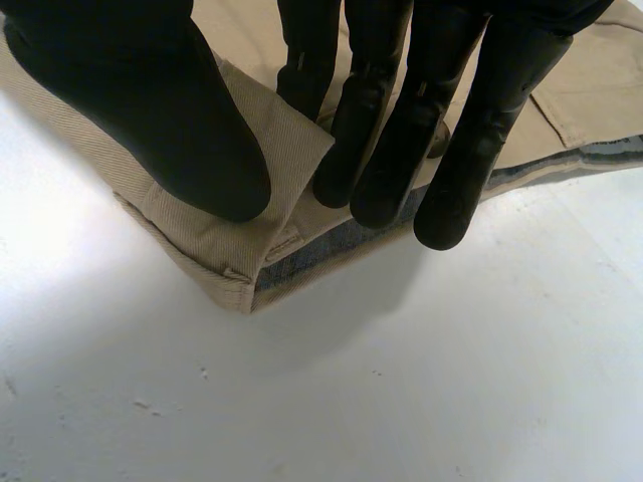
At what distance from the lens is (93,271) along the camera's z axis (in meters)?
0.11

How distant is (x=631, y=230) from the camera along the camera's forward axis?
191 mm

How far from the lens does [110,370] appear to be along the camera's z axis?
4.16 inches

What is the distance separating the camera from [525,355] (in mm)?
144

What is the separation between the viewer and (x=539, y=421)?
134 mm

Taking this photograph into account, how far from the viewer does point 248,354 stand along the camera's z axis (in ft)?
0.38

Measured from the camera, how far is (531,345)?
0.15 meters

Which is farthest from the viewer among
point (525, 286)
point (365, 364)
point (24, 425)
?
point (525, 286)

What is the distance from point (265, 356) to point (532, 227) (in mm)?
130

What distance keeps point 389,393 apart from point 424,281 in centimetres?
4.3

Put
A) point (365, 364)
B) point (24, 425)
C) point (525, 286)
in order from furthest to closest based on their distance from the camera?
1. point (525, 286)
2. point (365, 364)
3. point (24, 425)

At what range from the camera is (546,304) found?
15.8cm

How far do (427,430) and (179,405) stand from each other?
0.244ft

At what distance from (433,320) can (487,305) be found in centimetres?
2.6

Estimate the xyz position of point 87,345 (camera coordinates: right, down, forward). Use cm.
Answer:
(-6.2, 2.9, 10.6)

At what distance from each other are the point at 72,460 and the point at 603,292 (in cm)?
19.9

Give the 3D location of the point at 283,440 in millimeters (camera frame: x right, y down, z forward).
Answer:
(-9, 56, 109)

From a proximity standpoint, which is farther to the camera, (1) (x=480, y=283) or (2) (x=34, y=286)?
(1) (x=480, y=283)

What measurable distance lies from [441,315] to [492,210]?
0.06 m

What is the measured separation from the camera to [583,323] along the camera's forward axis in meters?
0.16

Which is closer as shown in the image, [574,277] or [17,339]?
[17,339]

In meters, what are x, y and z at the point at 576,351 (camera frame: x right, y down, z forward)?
(0.099, 0.044, 0.151)

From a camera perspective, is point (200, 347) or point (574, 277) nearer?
point (200, 347)
